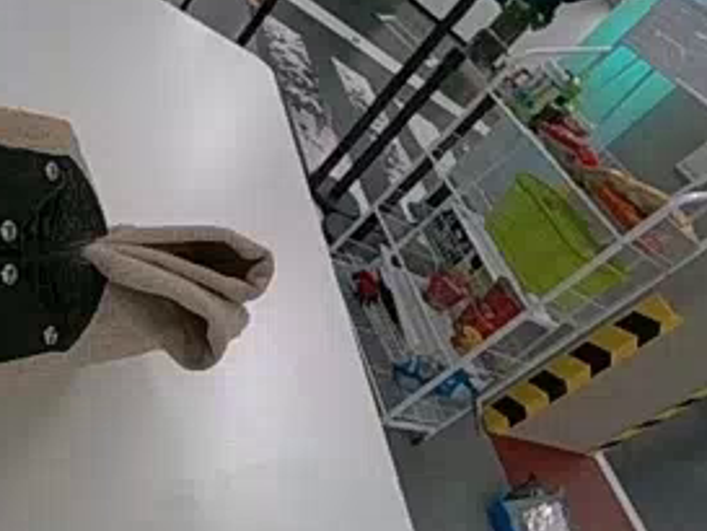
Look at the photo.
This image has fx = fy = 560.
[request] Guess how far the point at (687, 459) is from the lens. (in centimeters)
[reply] 375.8 cm.
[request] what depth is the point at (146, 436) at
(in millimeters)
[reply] 346 mm.
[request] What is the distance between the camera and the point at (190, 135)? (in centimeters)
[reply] 62.2 cm.
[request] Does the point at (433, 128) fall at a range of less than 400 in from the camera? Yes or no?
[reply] Yes.
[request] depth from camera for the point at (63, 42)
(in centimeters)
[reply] 57.2 cm.
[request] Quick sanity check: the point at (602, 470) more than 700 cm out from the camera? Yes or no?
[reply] No.
